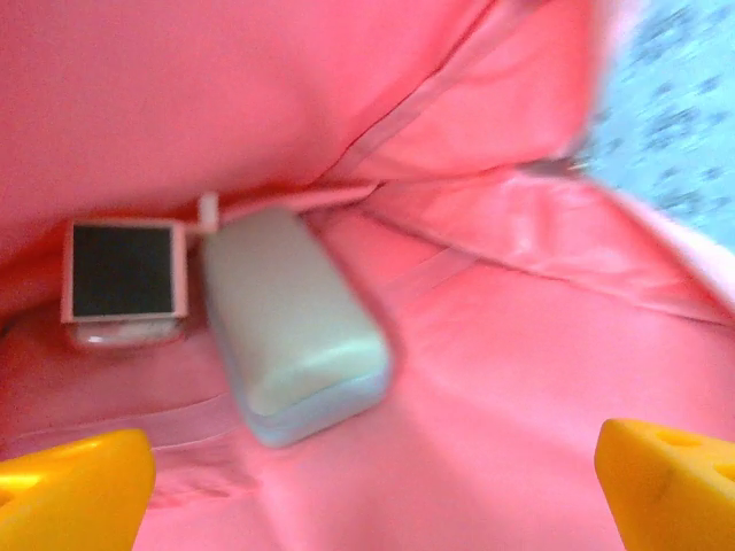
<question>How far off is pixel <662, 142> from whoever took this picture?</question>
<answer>around 43.6 cm</answer>
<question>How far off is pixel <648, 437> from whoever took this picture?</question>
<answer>around 7.9 cm</answer>
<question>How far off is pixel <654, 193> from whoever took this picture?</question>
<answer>around 47.0 cm</answer>
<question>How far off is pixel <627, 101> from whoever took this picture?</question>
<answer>around 43.0 cm</answer>
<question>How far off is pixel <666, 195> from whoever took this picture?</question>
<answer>around 46.5 cm</answer>
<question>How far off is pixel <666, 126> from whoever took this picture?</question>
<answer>around 42.5 cm</answer>
